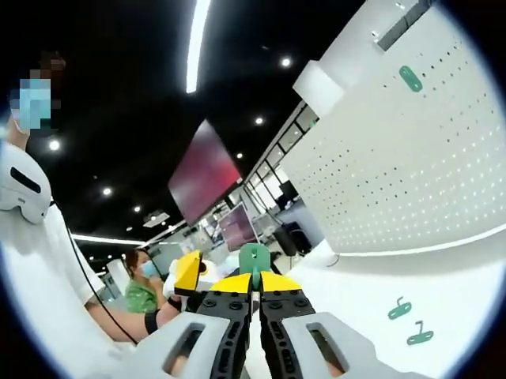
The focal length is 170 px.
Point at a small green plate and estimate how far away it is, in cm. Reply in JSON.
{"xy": [254, 257], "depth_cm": 12.9}
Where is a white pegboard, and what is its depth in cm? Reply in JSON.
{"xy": [395, 174], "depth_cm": 22.8}
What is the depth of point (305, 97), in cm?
249.3
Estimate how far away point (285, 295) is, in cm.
7.5
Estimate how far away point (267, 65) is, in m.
2.211
